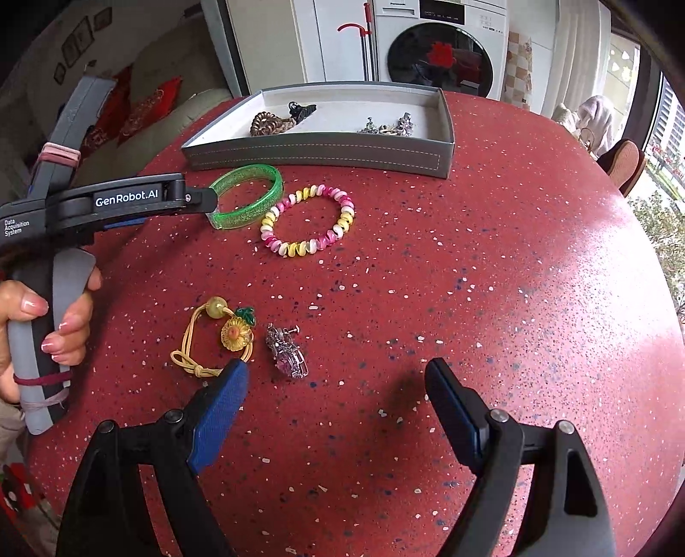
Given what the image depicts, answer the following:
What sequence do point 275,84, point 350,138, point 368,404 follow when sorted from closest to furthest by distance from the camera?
point 368,404 → point 350,138 → point 275,84

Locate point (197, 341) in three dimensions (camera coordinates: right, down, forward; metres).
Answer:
(-0.085, 0.030, 0.144)

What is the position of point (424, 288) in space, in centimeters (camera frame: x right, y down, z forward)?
(5.2, -0.2, 14.7)

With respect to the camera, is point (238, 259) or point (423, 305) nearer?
point (423, 305)

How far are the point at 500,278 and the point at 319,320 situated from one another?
0.117 meters

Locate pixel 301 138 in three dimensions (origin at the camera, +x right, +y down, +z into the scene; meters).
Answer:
(-0.029, -0.134, 0.201)

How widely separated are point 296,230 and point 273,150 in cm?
10.1

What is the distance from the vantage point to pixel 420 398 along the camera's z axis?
11.6 cm

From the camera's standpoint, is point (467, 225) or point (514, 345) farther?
point (467, 225)

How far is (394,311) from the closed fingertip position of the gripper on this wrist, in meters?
0.043

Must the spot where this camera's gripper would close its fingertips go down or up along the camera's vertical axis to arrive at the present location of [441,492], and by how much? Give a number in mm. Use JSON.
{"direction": "down", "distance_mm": 57}

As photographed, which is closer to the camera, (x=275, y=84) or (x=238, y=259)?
(x=238, y=259)

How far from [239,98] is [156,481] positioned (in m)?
0.650

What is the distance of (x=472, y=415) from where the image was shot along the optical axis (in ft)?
0.229

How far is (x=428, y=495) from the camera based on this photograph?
0.089 meters

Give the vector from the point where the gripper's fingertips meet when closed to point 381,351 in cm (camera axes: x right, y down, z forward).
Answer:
(2.2, -0.7, 0.2)

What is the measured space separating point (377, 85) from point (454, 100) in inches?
5.80

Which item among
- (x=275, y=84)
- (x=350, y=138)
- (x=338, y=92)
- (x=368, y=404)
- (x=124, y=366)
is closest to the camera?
(x=368, y=404)

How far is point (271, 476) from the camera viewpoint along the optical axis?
0.334ft

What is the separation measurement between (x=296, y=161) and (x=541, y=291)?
0.229 meters

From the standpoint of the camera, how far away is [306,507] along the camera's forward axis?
9.2 cm

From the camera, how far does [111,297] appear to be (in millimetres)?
176

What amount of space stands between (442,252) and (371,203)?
0.066 m

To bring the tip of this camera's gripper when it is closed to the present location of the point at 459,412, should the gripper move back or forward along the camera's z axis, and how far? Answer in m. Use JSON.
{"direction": "back", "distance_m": 0.055}

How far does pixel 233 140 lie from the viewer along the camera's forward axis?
0.214m

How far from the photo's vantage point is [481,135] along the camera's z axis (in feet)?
0.816

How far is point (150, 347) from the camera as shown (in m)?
0.145
